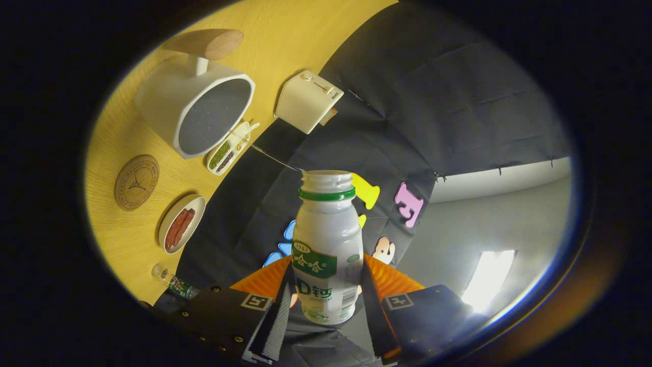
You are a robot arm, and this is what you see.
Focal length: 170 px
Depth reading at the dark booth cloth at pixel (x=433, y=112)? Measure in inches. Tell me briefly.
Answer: About 33.2 inches from the camera.
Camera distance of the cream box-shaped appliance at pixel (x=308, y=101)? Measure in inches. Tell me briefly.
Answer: 16.7 inches from the camera.
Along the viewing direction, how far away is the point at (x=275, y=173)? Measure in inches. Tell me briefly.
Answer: Maybe 28.8 inches.
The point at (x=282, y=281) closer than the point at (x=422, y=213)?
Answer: yep
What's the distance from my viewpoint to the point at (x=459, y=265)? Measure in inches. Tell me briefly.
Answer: About 44.7 inches from the camera.
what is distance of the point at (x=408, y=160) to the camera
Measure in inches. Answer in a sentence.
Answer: It's about 47.0 inches away.
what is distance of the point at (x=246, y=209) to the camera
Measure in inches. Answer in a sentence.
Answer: I'd say 25.8 inches.
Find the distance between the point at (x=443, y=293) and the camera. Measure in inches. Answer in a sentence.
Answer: I'd estimate 2.2 inches.
